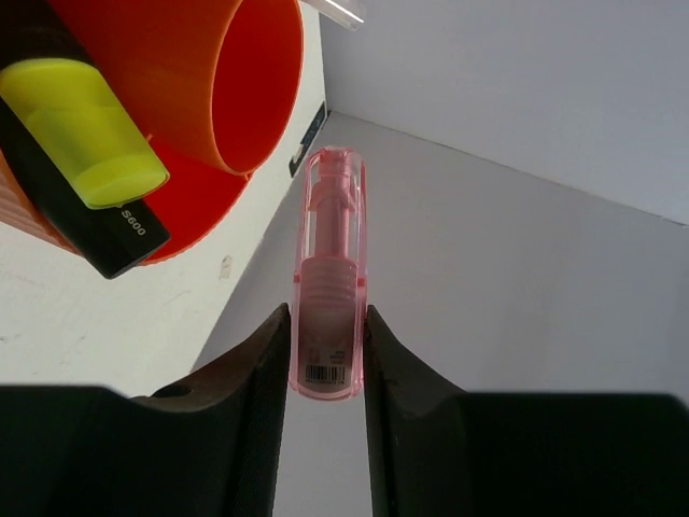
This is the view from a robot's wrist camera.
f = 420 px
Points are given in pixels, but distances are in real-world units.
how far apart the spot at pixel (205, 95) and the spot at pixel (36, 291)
about 0.187 metres
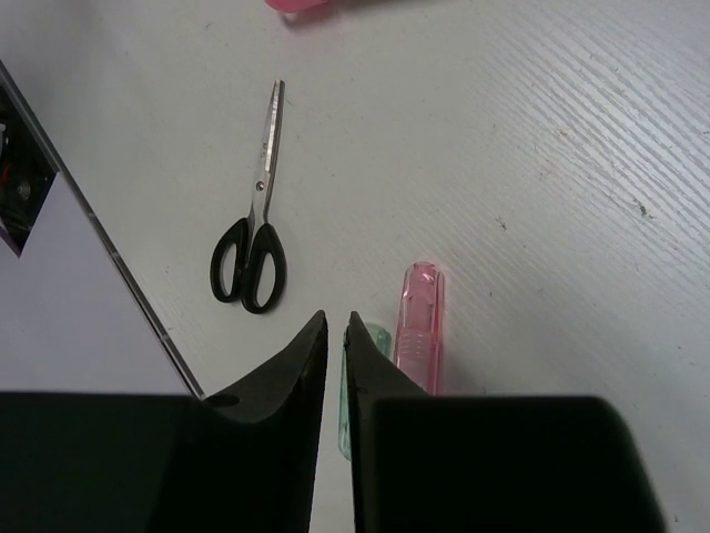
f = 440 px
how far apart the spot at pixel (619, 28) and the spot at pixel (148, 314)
about 0.375 metres
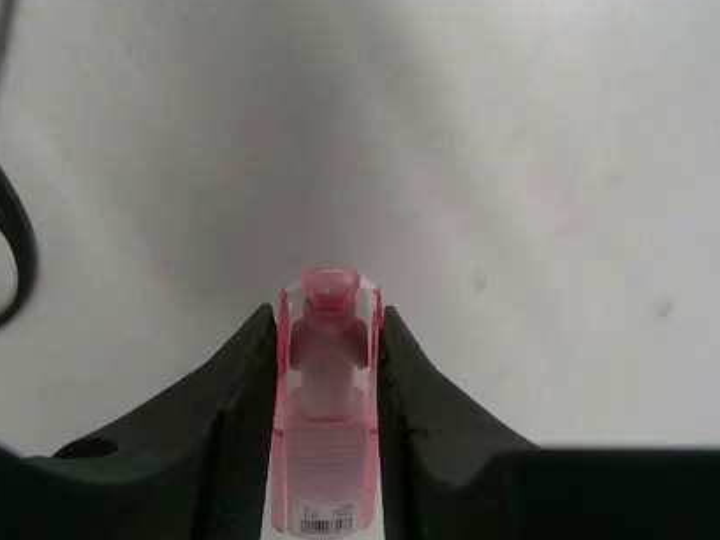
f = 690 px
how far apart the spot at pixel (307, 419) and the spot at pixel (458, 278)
about 0.085 metres
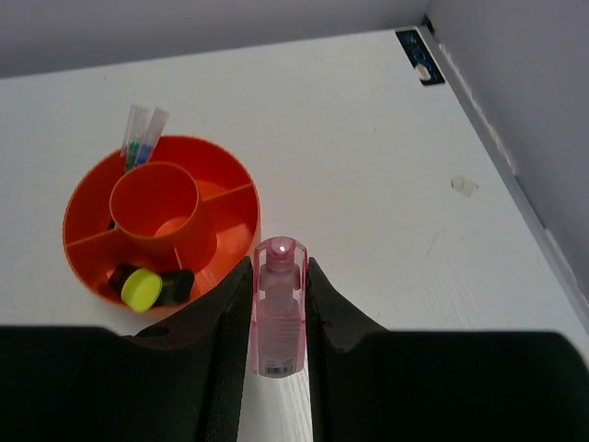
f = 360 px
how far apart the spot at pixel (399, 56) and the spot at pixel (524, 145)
about 0.204 metres
